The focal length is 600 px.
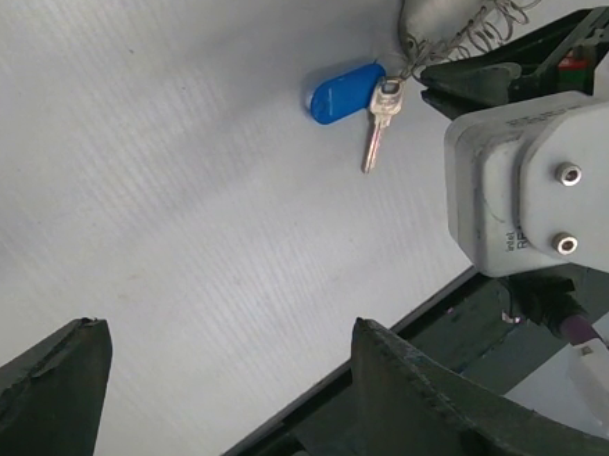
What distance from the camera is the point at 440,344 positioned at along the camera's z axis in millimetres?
444

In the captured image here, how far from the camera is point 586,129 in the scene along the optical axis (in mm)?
162

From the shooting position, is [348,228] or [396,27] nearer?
[396,27]

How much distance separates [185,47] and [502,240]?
6.51 inches

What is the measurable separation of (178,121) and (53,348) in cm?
17.8

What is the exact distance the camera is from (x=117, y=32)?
246mm

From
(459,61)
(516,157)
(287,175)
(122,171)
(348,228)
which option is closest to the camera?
(516,157)

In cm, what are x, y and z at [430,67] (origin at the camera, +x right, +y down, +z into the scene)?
(6.0, -7.8, 30.7)

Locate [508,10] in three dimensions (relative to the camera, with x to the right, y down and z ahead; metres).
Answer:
(0.113, -0.121, 0.357)

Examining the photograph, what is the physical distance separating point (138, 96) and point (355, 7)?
0.384 ft

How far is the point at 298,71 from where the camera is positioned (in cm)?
29.9

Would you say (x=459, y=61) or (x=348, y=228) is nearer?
(x=459, y=61)

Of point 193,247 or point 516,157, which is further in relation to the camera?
point 193,247

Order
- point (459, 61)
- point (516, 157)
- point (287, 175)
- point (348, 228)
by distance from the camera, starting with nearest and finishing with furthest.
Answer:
1. point (516, 157)
2. point (459, 61)
3. point (287, 175)
4. point (348, 228)

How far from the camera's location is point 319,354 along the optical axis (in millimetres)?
380

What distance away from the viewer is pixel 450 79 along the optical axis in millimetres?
284

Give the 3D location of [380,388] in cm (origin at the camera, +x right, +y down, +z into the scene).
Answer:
(1.5, 3.2, 11.9)

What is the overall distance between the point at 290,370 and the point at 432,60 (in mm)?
197

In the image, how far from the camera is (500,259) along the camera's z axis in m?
0.17

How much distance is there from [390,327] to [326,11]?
207 millimetres

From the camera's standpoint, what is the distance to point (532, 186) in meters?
0.16

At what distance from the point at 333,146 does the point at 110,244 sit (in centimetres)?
12.8

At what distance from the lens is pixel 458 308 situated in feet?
1.44
